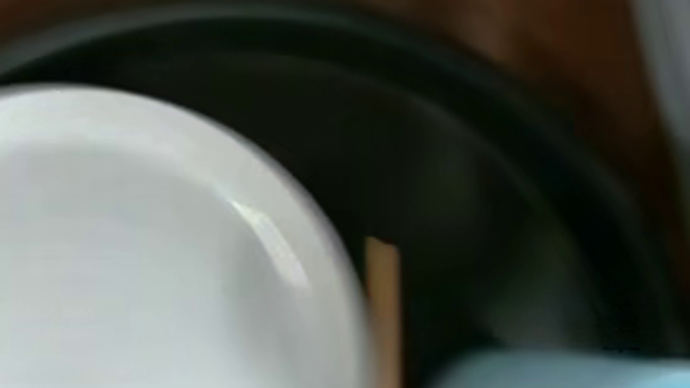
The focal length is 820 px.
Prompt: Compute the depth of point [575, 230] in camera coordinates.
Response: ~32.6 centimeters

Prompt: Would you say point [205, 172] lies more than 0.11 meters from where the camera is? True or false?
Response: true

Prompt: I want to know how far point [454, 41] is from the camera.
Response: ~29.1 centimeters

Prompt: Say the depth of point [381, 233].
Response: ~29.6 centimeters

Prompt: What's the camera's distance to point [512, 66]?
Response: ~32.4 centimeters

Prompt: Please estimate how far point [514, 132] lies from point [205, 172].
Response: ~11.5 centimeters

